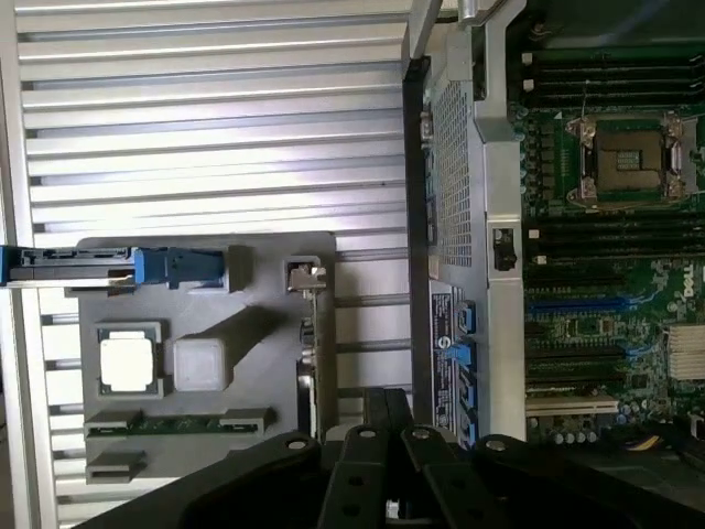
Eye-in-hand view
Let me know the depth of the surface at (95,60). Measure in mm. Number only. 365
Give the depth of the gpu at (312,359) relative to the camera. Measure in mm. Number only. 293
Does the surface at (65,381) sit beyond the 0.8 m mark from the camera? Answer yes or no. no
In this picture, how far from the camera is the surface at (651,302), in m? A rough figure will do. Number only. 0.35
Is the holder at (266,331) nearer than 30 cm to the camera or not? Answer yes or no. no
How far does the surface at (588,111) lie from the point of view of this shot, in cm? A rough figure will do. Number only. 35
